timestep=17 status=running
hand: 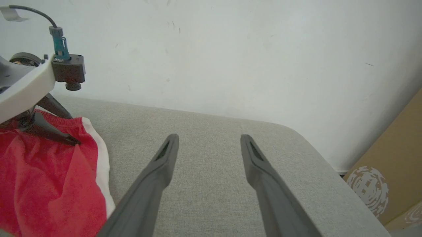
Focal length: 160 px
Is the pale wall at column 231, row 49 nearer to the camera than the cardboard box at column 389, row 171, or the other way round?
That's the pale wall.
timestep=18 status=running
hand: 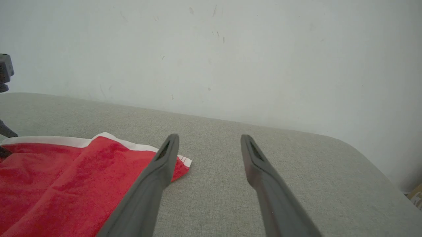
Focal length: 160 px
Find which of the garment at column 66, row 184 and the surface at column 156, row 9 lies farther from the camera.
I'd go with the surface at column 156, row 9.
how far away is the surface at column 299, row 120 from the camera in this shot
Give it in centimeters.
About 54.1 cm.
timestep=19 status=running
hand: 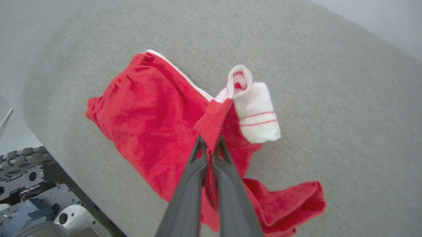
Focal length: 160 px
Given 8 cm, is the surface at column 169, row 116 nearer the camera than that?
No
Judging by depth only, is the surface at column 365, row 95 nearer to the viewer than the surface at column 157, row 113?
No
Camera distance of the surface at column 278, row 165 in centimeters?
Around 19.9 cm.
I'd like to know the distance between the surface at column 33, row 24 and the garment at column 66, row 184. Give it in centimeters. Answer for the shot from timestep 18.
About 61.6 cm.
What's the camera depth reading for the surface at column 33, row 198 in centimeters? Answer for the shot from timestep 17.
About 17.2 cm from the camera.
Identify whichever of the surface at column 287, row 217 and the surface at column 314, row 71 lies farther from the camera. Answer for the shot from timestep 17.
The surface at column 314, row 71 is the more distant one.
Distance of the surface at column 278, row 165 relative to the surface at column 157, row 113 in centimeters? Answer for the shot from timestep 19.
Close to 15.8 cm.
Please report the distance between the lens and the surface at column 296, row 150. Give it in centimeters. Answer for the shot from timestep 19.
The surface at column 296, row 150 sits about 20.2 cm away.
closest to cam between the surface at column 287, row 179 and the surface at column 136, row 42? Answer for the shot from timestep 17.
The surface at column 287, row 179 is nearer the lens.
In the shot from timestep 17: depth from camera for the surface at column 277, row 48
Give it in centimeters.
Roughly 47.5 cm from the viewpoint.
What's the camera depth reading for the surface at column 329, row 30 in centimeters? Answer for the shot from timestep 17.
Approximately 45.4 cm.
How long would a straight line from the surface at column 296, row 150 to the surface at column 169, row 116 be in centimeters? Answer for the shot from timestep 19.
Around 16.2 cm.
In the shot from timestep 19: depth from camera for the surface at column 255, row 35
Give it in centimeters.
About 25.7 cm from the camera.
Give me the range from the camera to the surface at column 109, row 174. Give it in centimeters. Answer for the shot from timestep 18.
I'd estimate 21.2 cm.
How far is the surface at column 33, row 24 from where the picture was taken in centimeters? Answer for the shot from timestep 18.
About 47.6 cm.
